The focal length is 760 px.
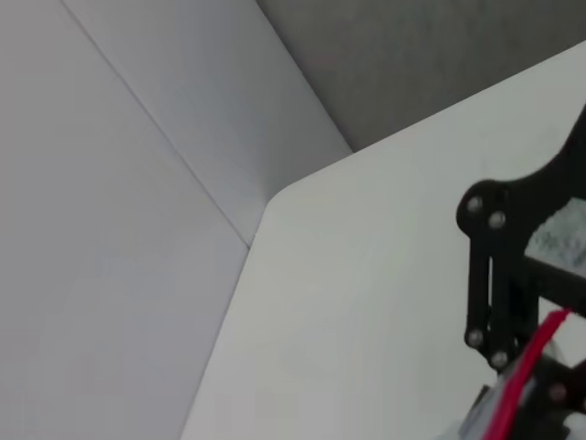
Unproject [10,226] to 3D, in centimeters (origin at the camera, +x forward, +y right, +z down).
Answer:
(47.1, -17.7, 0.4)

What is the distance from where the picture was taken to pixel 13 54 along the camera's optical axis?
1.697 feet

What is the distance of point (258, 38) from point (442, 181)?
0.40 meters

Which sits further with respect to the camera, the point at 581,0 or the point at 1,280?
the point at 581,0

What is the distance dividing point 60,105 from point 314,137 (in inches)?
17.81

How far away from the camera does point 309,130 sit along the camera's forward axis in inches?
37.30

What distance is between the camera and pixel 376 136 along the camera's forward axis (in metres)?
1.02

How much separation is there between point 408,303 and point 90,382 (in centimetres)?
21.1

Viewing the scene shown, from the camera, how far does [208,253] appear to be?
2.140ft

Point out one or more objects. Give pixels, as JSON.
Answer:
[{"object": "zipper", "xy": [500, 433]}]

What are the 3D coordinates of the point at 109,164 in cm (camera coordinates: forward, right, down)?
(57.2, -13.9, -4.2)

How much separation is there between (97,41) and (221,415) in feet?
1.02

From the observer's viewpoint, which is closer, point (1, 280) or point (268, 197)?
point (1, 280)

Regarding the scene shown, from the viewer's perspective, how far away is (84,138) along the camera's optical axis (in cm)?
55.6

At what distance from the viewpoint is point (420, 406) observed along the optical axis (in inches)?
16.06

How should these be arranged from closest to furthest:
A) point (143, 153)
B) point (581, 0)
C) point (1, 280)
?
1. point (1, 280)
2. point (143, 153)
3. point (581, 0)

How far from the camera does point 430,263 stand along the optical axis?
0.51 m

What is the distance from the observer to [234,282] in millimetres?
679
